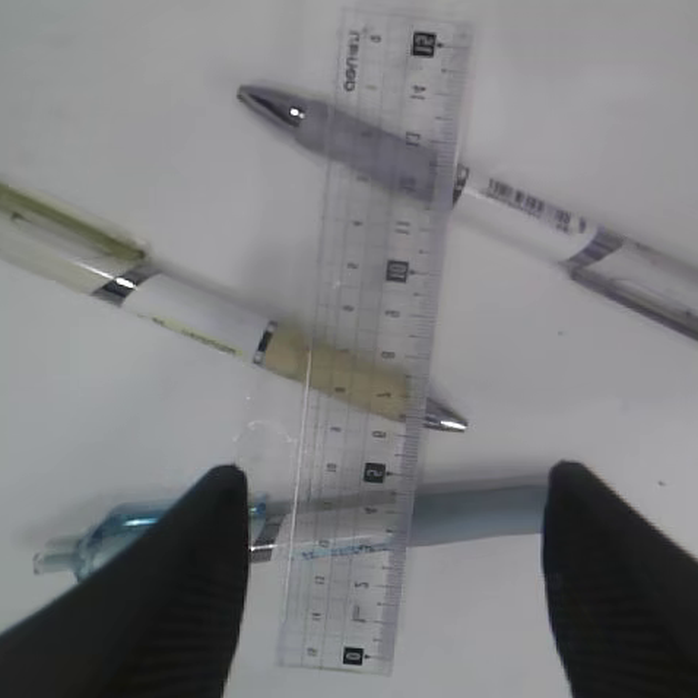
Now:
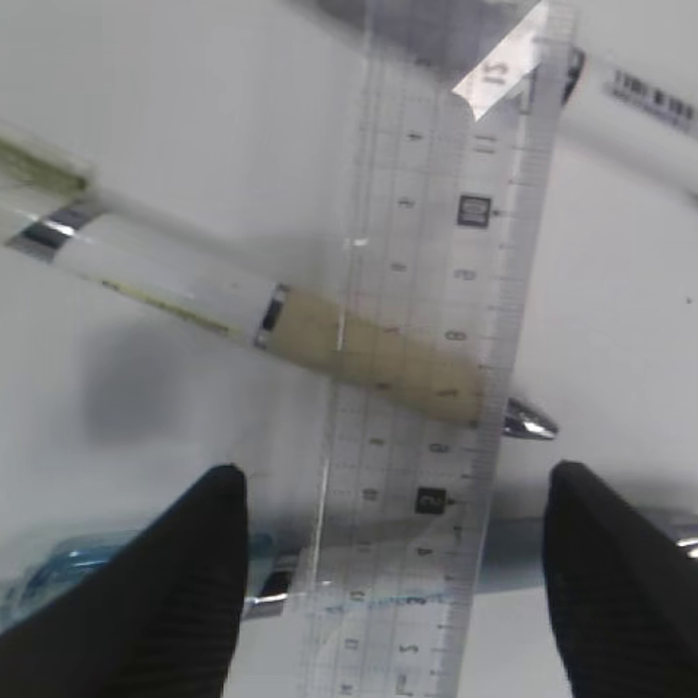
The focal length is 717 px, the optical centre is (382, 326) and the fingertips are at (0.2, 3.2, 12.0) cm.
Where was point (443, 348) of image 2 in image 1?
[380, 363]
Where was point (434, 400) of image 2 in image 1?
[375, 400]
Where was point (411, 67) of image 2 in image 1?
[354, 181]
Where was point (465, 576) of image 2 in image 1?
[400, 529]
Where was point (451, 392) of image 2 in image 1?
[387, 394]
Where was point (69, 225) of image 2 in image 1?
[132, 282]
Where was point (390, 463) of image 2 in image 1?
[345, 445]
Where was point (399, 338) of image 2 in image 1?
[350, 356]
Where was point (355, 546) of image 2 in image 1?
[321, 506]
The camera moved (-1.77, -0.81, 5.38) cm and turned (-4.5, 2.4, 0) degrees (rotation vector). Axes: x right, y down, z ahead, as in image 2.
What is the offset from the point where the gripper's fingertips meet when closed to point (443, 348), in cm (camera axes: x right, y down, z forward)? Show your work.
In image 1: (380, 363)
Lens distortion: small
Corrected for the turn = (380, 363) rotated by (4.5, -2.4, 0) degrees = (350, 307)
Disparity in x = 350 - 443 = -93 px
Pixels from centre = 350 - 382 = -32 px
Depth = (focal length * move right - pixels from centre * move ahead) / disparity = (717 * (-1.77) - (-32) * 5.38) / (-93) = (-1269.09 - (-172.16)) / (-93) = -1096.93 / (-93) = 11.8 cm
Right of the camera = (x - centre x) * depth / focal length = (443 - 382) * 11.8 / 717 = 1.0 cm
Down from the camera = (y - centre y) * depth / focal length = (348 - 326) * 11.8 / 717 = 0.4 cm
From the fingertips = (right, down, depth) - fingertips = (1.0, 0.4, 11.8) - (0.2, 3.2, 12.0) = (0.8, -2.8, -0.2) cm
Between the fingers? no
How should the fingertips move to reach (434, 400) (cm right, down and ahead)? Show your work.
In image 1: (375, 400)
Lens distortion: small
Corrected for the turn = (375, 400) rotated by (4.5, -2.4, 0) degrees = (345, 343)
Disparity in x = 345 - 434 = -89 px
Pixels from centre = 345 - 382 = -37 px
Depth = (focal length * move right - pixels from centre * move ahead) / disparity = (717 * (-1.77) - (-37) * 5.38) / (-89) = (-1269.09 - (-199.06)) / (-89) = -1070.03 / (-89) = 12.0 cm
Right of the camera = (x - centre x) * depth / focal length = (434 - 382) * 12.0 / 717 = 0.9 cm
Down from the camera = (y - centre y) * depth / focal length = (400 - 326) * 12.0 / 717 = 1.2 cm
From the fingertips = (right, down, depth) - fingertips = (0.9, 1.2, 12.0) - (0.2, 3.2, 12.0) = (0.7, -2.0, 0.0) cm
Between the fingers? no
